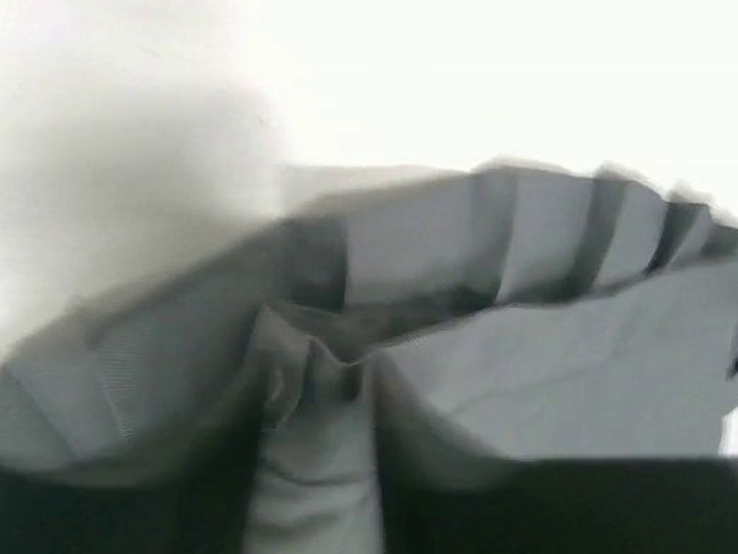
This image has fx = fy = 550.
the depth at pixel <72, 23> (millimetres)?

approx. 139 millimetres

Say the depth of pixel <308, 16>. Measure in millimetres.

approx. 173 millimetres

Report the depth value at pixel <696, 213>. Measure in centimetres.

approx. 31.9 centimetres

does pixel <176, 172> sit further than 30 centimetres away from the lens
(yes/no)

no

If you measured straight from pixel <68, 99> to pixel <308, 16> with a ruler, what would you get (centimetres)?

approx. 7.6 centimetres

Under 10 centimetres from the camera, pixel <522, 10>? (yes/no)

no

